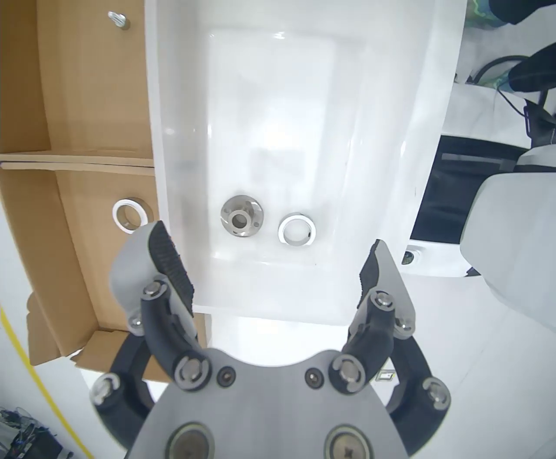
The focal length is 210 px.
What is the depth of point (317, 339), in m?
0.36
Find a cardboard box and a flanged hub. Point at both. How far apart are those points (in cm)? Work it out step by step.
Cardboard box: at (74, 226), depth: about 29.3 cm
Flanged hub: at (242, 216), depth: about 26.0 cm
Gap across the image: about 25.6 cm
Depth gap = 29.3 - 26.0 = 3.3 cm
Straight-line distance = sqrt(gap across the image^2 + depth gap^2) = sqrt(25.6^2 + 3.3^2) = 25.8 cm
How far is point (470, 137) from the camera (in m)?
0.53
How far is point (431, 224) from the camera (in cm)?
62.3
